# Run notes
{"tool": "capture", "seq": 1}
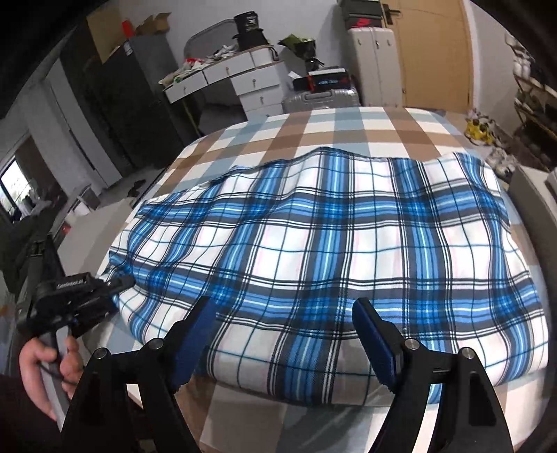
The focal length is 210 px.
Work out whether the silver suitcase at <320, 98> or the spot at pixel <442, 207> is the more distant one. silver suitcase at <320, 98>
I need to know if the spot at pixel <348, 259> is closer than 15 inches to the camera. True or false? true
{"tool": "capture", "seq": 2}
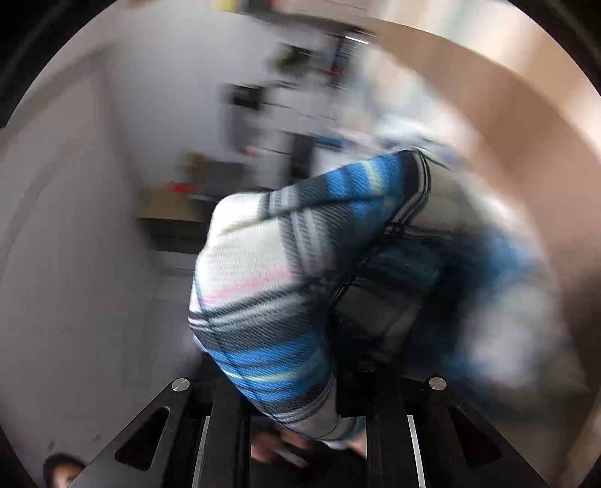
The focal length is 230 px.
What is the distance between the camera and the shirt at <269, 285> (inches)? 2
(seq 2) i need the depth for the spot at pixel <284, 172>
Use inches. 66
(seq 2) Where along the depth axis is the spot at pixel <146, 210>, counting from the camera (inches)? 86
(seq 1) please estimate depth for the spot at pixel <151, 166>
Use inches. 69
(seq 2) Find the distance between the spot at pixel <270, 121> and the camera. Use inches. 52
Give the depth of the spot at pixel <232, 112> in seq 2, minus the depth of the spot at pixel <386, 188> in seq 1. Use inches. 53
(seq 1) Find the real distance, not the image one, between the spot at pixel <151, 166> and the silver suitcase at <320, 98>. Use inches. 67
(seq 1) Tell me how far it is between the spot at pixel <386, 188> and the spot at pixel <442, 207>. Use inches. 3
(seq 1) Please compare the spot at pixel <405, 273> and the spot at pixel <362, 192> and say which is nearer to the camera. spot at pixel <405, 273>
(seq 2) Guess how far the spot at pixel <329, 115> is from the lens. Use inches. 49
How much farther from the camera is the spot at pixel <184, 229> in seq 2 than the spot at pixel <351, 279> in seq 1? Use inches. 85
